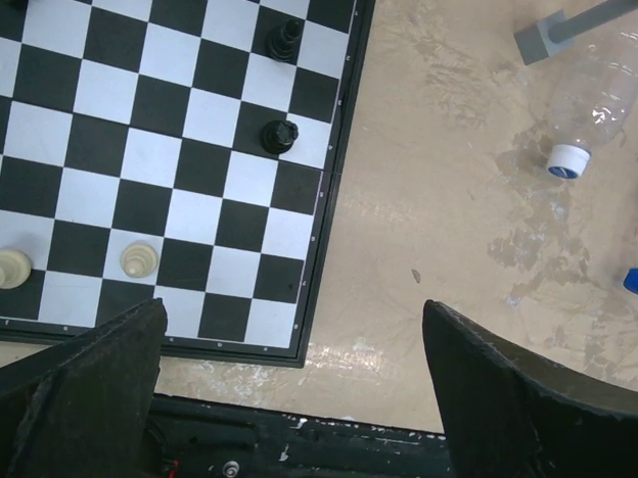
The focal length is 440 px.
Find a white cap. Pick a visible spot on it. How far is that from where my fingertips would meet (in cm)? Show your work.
Where the fingertips would meet: pixel (294, 309), depth ≈ 14.8 cm
White cap: pixel (567, 158), depth ≈ 38.3 cm
Forward = object depth − fingertip depth = 38.3 − 14.8 = 23.5 cm
Right of the fingertips ≈ 22.8 cm
Down from the fingertips ≈ -9.3 cm
Total distance = √(forward² + right² + down²) = √(23.5² + 22.8² + (-9.3)²) = 34.0 cm
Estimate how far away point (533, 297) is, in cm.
43.8
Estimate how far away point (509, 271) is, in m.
0.427
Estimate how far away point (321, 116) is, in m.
0.339
